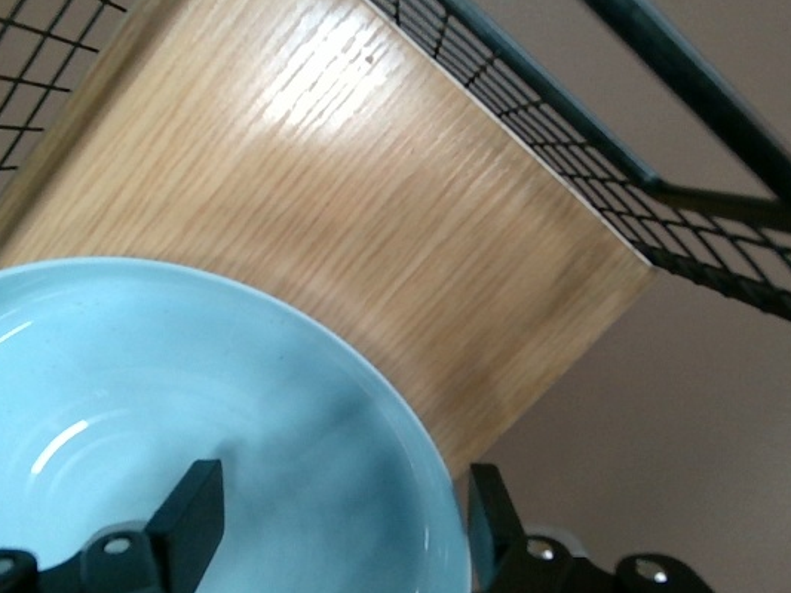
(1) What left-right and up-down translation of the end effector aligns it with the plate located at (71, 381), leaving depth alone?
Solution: 7.7 cm left, then 3.2 cm up.
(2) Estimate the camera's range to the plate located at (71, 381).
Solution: About 15.9 cm.
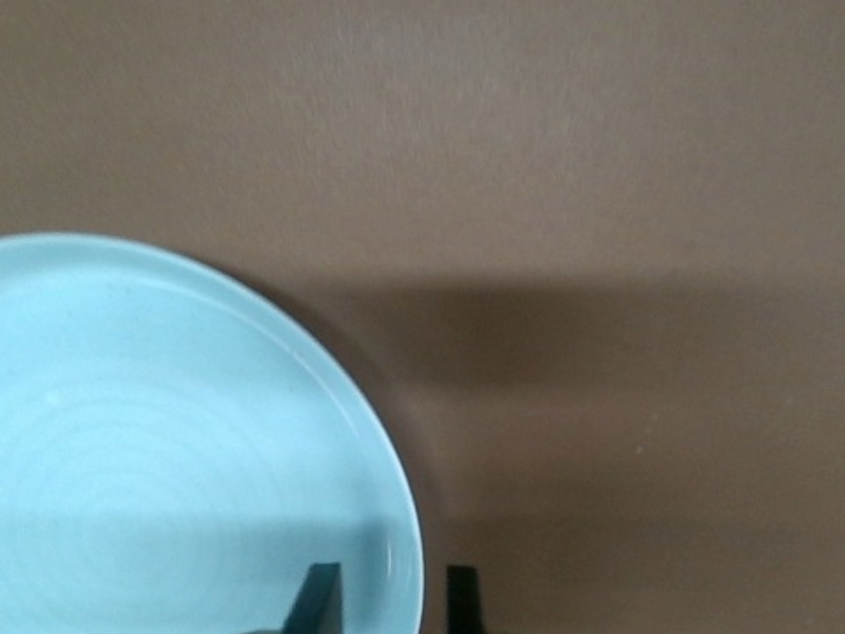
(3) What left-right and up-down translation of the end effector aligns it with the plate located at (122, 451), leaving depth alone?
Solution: 8.0 cm left, then 3.0 cm up.
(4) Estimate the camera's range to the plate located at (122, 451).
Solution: About 19.5 cm.
